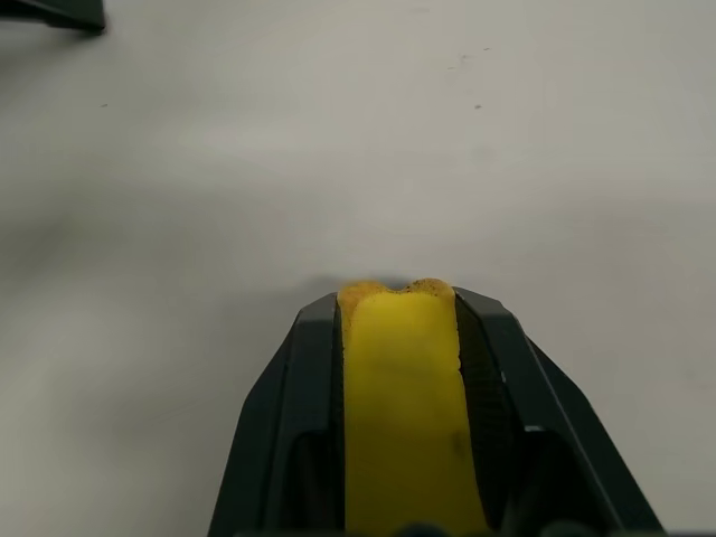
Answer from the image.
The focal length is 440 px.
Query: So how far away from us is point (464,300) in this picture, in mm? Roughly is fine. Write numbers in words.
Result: Ninety-one millimetres
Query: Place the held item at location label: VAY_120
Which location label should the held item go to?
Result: VAY_120
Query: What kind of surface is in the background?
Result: It is a plain, pale grey or off-white surface with soft shadows on it.
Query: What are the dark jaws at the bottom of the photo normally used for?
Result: They are used to grip and hold objects.
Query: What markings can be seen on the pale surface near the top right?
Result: A few small dark specks
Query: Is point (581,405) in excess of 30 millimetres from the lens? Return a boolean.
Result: True
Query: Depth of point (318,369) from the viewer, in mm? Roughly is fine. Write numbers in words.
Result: Sixty-eight millimetres
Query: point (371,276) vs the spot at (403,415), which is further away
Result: Point (371,276)
